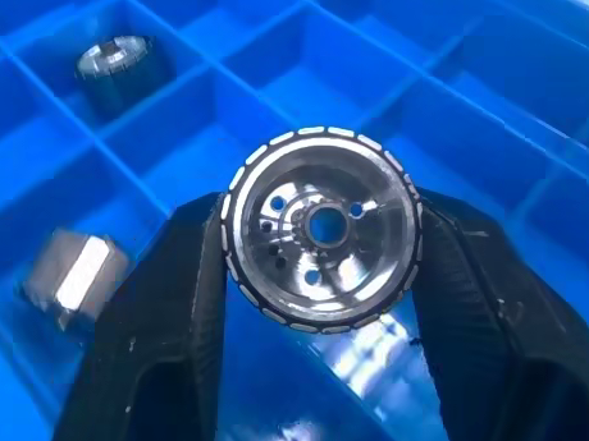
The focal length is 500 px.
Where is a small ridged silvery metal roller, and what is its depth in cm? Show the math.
Pixel: (121, 69)
Edge pixels: (86, 92), (155, 48)
Apparent size = √((155 - 86)² + (92 - 48)²) = 82 px
Real size ≈ 3.3 cm
Depth = focal length × real size / apparent size = 500 × 3.3 / 82 = 20.1 cm
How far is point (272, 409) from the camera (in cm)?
14.7
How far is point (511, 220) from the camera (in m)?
0.170
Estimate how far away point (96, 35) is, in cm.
21.1
